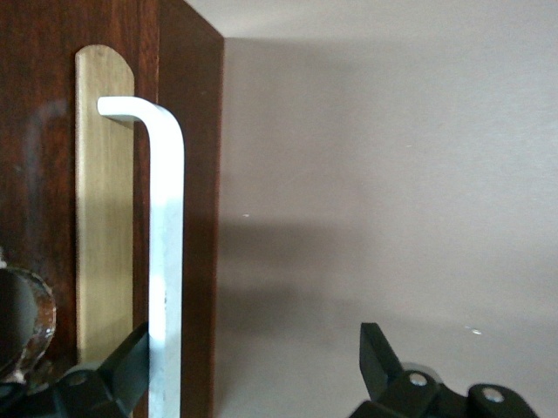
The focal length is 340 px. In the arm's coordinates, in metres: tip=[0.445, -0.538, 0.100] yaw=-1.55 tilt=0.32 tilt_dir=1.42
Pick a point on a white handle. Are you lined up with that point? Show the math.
White handle: pixel (163, 130)
Where the gripper would land: (312, 284)
Error right in the image ≈ -0.019 m
Error up in the image ≈ 0.095 m
Image right, in the arm's axes = (cos(yaw), sin(yaw)) = (cos(-1.55), sin(-1.55)) = (0.021, -1.000)
Image up, in the arm's axes = (-sin(yaw), cos(yaw)) = (1.000, 0.021)
Move = error right × image right + error up × image up = -0.019 × (0.021, -1.000) + 0.095 × (1.000, 0.021) = (0.095, 0.021) m
Target = tip + move = (0.445, -0.538) + (0.095, 0.021) = (0.540, -0.517) m
Length of the move = √(0.095² + 0.021²) = 0.097 m
Lined up (within 0.02 m)? 0.097 ≥ 0.02, so no
